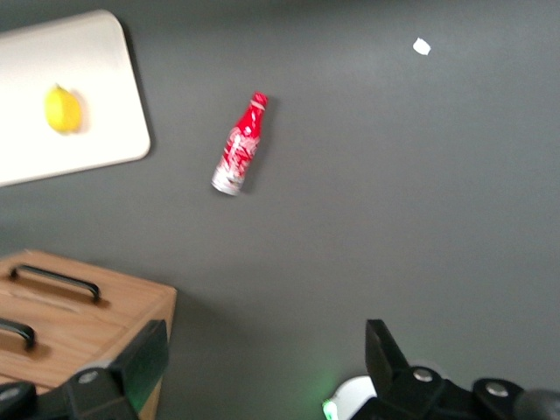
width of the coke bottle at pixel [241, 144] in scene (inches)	2
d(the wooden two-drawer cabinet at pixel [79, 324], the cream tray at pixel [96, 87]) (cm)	44
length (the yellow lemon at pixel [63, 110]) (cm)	9
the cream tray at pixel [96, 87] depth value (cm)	65
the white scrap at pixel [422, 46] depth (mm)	598
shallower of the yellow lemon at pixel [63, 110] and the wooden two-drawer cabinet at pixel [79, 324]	wooden two-drawer cabinet
